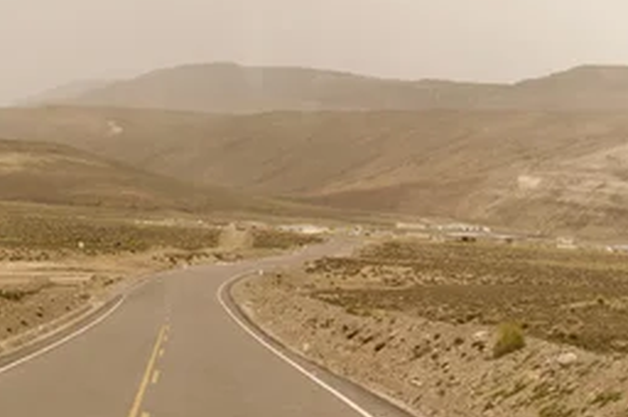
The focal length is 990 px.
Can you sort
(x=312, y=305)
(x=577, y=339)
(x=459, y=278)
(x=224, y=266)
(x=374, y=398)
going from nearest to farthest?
1. (x=374, y=398)
2. (x=577, y=339)
3. (x=312, y=305)
4. (x=459, y=278)
5. (x=224, y=266)

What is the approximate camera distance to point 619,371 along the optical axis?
16.9 meters

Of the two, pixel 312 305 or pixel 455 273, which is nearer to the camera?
pixel 312 305

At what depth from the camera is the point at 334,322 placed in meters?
34.7

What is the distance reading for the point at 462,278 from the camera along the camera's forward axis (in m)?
60.8

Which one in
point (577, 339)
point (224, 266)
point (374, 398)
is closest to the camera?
point (374, 398)

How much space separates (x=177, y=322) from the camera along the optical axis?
37.6m

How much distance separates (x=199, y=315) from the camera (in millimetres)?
40908

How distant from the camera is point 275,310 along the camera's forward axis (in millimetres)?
42328

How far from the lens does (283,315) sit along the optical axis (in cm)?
4028

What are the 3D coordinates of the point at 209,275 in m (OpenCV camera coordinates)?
(-6.90, 4.50, 66.71)

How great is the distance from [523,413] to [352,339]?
43.6 feet

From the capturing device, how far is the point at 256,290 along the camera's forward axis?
5250 centimetres

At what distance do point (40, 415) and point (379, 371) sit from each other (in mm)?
10290

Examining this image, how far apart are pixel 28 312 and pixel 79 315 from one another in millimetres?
2746

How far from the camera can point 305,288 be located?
172 feet

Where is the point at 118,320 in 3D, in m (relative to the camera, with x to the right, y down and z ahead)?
(-7.53, 4.33, 39.07)

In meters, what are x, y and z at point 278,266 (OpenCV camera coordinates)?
(-2.54, 4.21, 72.57)

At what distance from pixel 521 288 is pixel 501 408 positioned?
3559cm

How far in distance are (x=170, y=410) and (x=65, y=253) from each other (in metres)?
65.0

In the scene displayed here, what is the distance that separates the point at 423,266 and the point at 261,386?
51664 mm

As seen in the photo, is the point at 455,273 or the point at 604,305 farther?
the point at 455,273

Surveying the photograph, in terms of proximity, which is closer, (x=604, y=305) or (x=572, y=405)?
(x=572, y=405)
